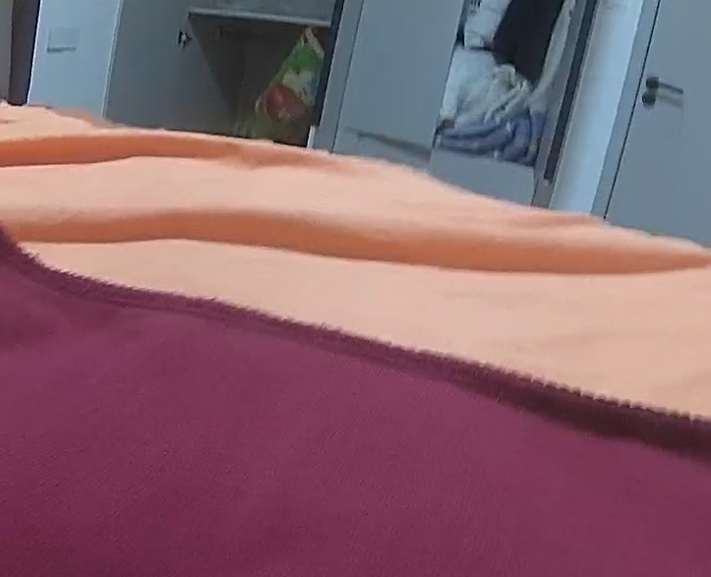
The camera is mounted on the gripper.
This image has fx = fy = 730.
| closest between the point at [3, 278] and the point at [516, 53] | The point at [3, 278] |
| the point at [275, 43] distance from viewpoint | 3.5 m |
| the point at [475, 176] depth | 2.8 m |
